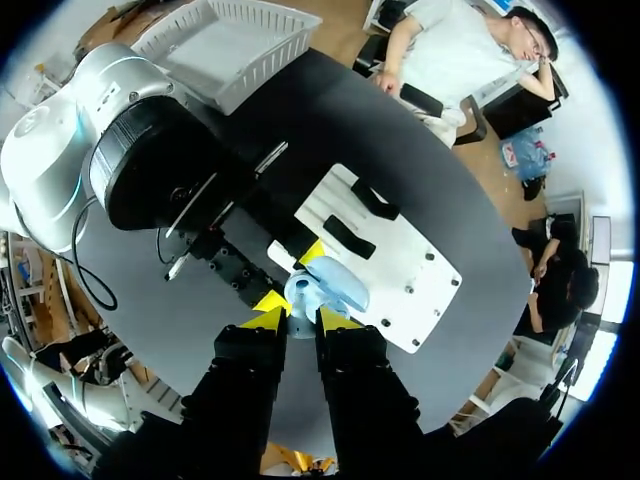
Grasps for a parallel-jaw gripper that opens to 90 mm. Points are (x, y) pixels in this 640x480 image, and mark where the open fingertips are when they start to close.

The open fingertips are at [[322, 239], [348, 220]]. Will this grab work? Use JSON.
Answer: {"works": true}

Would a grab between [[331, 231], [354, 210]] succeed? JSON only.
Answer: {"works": false, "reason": "finger_hits_object"}

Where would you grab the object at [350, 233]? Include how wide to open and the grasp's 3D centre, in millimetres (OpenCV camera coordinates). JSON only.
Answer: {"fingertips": [[335, 250], [354, 224]], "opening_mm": 42, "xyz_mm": [47, 5, 271]}

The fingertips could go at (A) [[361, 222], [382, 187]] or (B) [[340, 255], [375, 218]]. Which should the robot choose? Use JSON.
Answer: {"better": "A", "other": "finger_hits_object"}

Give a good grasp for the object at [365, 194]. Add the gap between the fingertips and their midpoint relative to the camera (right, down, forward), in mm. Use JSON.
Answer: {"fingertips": [[361, 214], [378, 190]], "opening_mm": 42, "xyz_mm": [83, -42, 275]}

